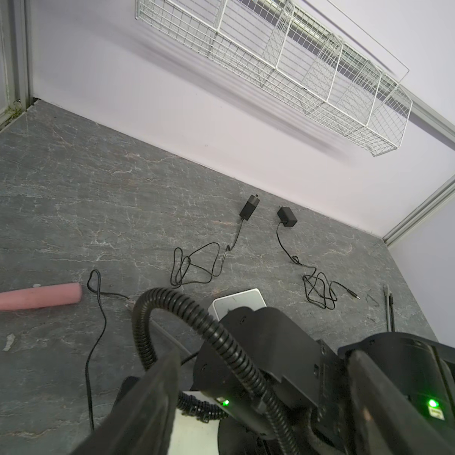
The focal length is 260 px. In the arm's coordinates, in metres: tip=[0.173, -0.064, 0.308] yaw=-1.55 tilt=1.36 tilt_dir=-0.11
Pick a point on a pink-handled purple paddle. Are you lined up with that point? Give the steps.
Pink-handled purple paddle: pixel (23, 300)
Spot straight below the gripper: below the image
Error right in the image ~ -0.157 m
Error up in the image ~ 0.139 m
Image right, in the arm's axes = (cos(yaw), sin(yaw)) = (cos(-1.55), sin(-1.55)) = (0.021, -1.000)
Image up, in the arm's axes = (-sin(yaw), cos(yaw)) = (1.000, 0.021)
Move = error right * image right + error up * image up = -0.157 * (0.021, -1.000) + 0.139 * (1.000, 0.021) = (0.136, 0.160) m
Goal = tip + move = (0.173, -0.064) + (0.136, 0.160) = (0.309, 0.096) m
Distance to move = sqrt(0.136**2 + 0.160**2) = 0.210 m
Lined up (within 0.02 m)? 0.210 >= 0.02, so no
